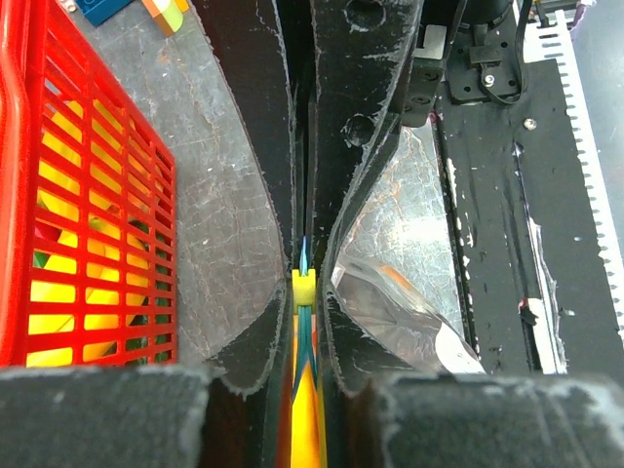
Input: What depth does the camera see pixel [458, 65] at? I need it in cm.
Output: Roughly 39.6 cm
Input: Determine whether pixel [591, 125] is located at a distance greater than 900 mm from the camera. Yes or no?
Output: No
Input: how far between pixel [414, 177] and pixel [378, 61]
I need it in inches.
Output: Roughly 12.1 in
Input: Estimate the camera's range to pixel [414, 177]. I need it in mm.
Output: Roughly 389 mm
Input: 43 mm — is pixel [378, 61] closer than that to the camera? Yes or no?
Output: No
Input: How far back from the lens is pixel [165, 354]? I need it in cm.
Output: Roughly 35.3 cm
